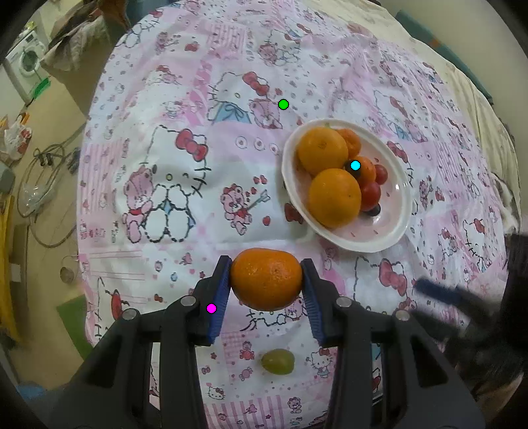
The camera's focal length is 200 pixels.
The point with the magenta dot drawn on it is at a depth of 75 millimeters.
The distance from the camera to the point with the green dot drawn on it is 270 millimeters.
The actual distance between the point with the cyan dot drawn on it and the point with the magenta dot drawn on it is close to 215 millimeters.
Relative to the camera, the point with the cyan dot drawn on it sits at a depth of 219 millimeters.
